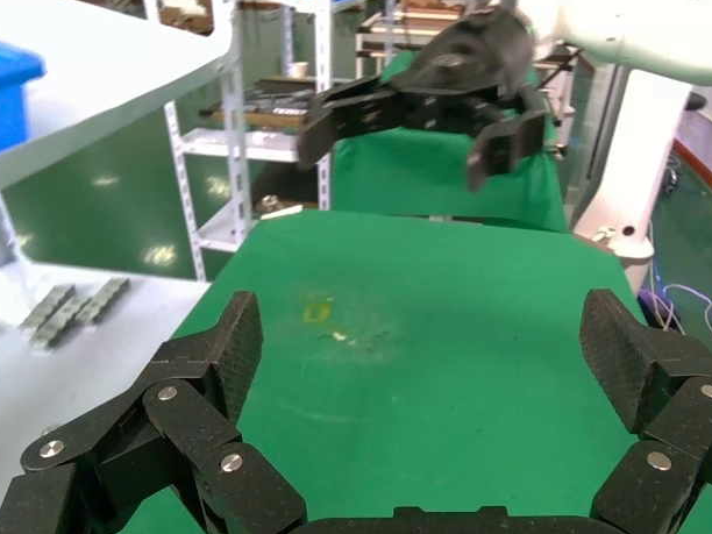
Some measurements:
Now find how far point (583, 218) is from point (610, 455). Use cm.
About 153.4 centimeters apart.
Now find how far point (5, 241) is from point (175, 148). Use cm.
About 69.4 centimeters apart.
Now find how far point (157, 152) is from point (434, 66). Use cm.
About 326.1 centimeters apart.
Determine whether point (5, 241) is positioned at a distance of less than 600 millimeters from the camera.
No
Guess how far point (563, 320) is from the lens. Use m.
Looks like 0.654 meters.
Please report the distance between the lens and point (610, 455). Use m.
Maybe 0.477 meters.
